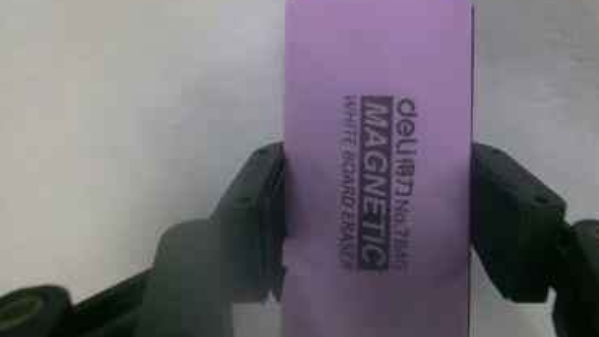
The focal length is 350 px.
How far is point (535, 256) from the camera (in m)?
0.07
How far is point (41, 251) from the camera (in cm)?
14.4
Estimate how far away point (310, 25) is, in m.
0.09
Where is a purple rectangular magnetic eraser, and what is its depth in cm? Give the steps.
Position in the image: (378, 125)
Endpoints: (287, 156), (468, 159)
Span in pixels = √((468 − 287)² + (159 − 156)²) = 181 px
Real span ≈ 4.5 cm
Distance = focal length × real span / span in pixels = 350 × 4.5 / 181 = 8.7 cm
